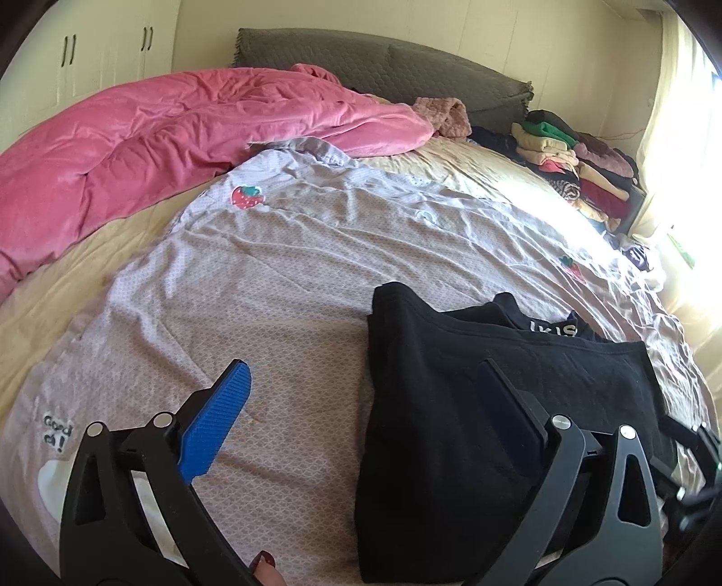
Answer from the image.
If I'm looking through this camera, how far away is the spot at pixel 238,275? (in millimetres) Approximately 251 mm
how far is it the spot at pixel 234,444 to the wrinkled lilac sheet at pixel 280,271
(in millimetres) Approximately 170 mm
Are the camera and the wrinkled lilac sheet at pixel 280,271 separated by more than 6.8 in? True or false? True
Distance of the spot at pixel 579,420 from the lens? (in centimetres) Approximately 17.5 cm
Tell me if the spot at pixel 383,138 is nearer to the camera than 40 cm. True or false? False
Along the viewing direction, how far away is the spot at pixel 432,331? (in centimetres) Approximately 22.1 cm
